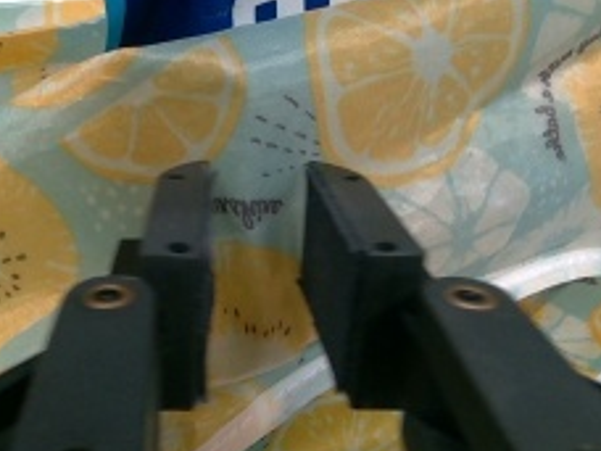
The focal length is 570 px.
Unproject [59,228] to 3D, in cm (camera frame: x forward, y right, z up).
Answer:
(10.4, -4.6, -0.1)

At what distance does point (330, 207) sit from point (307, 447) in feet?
0.30

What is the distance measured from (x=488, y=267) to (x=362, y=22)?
0.07 metres

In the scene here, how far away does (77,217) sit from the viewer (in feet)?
0.34

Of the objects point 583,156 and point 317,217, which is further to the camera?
point 583,156

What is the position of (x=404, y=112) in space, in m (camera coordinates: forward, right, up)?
(0.129, 0.022, 0.025)

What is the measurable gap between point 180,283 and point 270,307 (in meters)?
0.04

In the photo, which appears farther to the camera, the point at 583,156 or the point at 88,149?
the point at 583,156

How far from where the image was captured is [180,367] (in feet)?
0.26

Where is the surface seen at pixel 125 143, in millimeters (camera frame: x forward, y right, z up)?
(100, -32, 15)

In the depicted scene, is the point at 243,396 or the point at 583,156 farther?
the point at 583,156

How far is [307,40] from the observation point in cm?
12.2

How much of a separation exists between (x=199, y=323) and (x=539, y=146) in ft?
0.37

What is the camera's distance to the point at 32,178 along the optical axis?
98mm

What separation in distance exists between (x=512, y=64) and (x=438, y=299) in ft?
0.31

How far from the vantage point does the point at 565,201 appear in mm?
163

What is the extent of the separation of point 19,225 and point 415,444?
0.250 ft

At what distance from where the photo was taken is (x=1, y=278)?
0.346 ft

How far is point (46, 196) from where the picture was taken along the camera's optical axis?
0.10 meters

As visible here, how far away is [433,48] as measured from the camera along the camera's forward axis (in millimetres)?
134

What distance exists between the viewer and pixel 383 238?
82mm

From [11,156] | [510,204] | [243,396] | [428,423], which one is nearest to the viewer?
[428,423]

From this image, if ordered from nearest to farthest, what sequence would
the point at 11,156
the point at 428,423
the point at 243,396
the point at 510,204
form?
1. the point at 428,423
2. the point at 11,156
3. the point at 243,396
4. the point at 510,204
